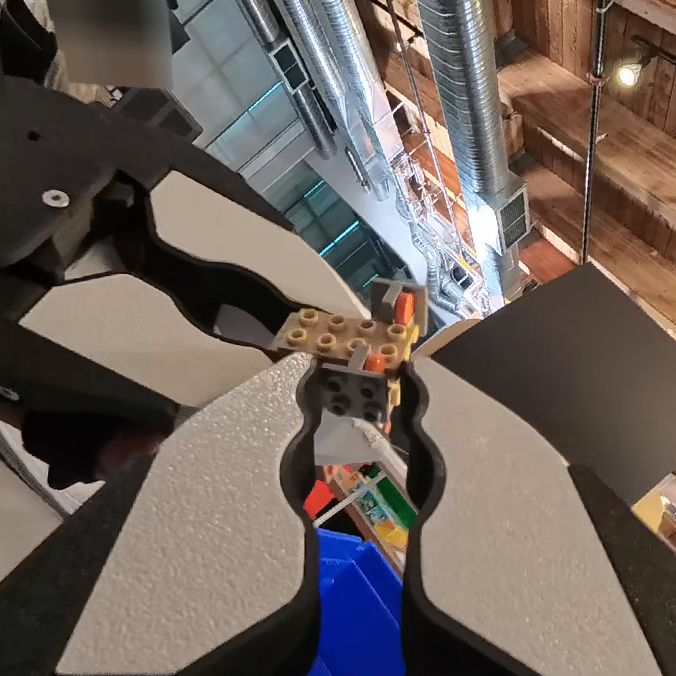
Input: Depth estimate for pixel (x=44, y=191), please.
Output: 15 cm
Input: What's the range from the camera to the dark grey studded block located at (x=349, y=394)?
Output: 14 cm
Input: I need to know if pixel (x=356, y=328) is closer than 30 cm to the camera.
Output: yes
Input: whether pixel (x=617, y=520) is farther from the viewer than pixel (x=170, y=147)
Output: no
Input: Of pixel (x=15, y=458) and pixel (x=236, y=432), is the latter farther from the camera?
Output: no
